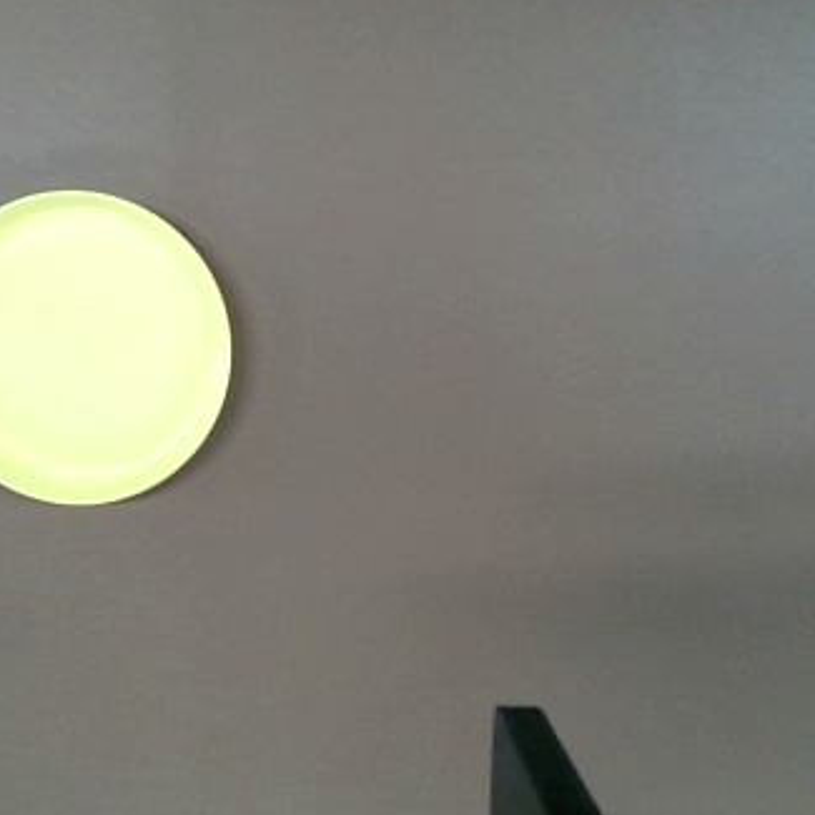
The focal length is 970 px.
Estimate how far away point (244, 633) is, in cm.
58.9
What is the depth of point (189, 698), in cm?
59.4
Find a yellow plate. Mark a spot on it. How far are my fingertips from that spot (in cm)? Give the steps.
Where the fingertips would meet: at (218, 730), depth ≈ 16.4 cm
Yellow plate: at (71, 322), depth ≈ 57.8 cm
Ahead = object depth − fingertip depth = 57.8 − 16.4 = 41.4 cm
Right of the fingertips ≈ -11.4 cm
Down from the fingertips ≈ -9.3 cm
Straight-line distance = √(ahead² + right² + down²) = √(41.4² + (-11.4)² + (-9.3)²) = 43.9 cm
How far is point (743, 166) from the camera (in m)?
0.552
